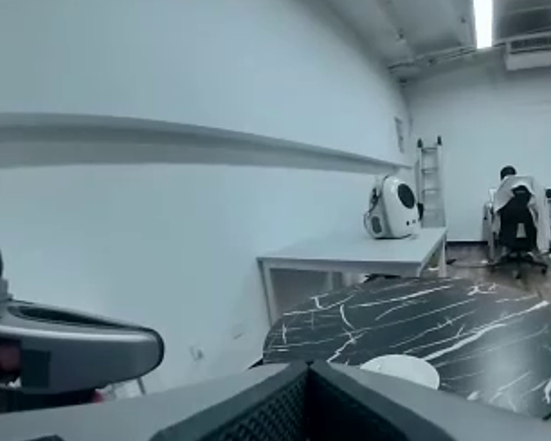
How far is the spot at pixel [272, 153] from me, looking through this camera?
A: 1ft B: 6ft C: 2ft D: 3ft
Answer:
B
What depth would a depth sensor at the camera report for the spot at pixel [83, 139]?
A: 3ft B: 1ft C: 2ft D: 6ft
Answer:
A
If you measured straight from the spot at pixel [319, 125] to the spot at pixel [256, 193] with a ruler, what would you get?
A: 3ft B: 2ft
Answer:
A
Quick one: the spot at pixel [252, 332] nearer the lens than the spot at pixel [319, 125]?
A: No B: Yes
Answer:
B
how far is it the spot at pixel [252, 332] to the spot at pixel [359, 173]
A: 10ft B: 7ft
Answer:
B
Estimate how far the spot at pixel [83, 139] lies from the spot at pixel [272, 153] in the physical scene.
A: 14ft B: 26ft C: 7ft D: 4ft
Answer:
D
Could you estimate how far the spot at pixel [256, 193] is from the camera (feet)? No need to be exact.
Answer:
6ft.
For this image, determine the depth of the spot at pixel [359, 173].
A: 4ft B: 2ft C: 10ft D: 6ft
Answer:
C
